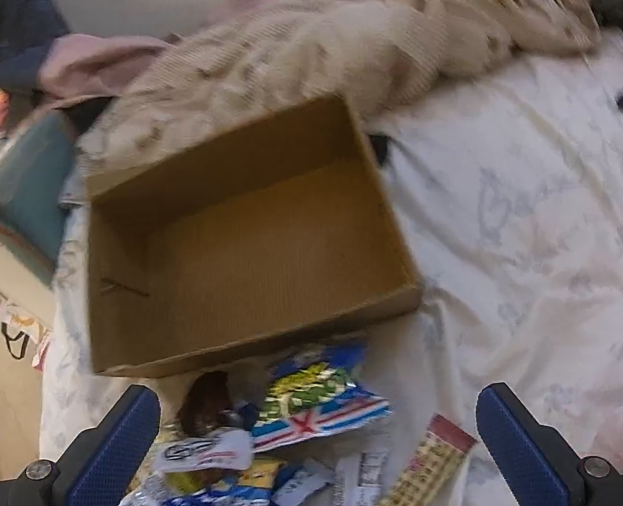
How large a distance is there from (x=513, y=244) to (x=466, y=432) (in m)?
0.176

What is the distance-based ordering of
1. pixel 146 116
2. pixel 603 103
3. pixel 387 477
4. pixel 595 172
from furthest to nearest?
pixel 146 116 > pixel 603 103 > pixel 595 172 > pixel 387 477

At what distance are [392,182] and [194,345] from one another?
27.8 cm

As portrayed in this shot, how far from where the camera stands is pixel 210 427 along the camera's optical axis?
0.256m

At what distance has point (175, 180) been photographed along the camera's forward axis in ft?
1.190

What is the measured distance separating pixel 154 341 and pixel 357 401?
250mm

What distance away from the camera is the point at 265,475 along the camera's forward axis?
0.221 metres

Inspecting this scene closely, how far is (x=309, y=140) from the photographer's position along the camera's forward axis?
358 mm

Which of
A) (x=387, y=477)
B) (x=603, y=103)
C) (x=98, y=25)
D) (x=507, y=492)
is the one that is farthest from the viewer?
(x=98, y=25)

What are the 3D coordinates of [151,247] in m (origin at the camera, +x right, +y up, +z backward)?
(-0.191, 0.009, -0.429)

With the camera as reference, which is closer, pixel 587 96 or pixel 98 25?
pixel 587 96

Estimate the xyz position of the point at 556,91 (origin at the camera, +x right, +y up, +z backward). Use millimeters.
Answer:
(347, 238, -432)

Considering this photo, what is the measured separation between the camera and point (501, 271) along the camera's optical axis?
304mm

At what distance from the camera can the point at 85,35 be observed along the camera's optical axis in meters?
0.853

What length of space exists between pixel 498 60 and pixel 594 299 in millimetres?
436

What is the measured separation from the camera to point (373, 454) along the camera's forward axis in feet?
0.807

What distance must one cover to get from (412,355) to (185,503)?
0.671ft

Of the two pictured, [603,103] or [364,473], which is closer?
[364,473]

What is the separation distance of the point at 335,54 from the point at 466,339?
0.416 m

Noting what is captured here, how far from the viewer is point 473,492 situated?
20.2 centimetres

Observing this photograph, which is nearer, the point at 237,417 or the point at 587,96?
the point at 237,417

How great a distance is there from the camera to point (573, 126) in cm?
37.4

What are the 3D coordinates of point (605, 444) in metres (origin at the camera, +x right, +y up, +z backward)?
(0.199, -0.125, -0.178)
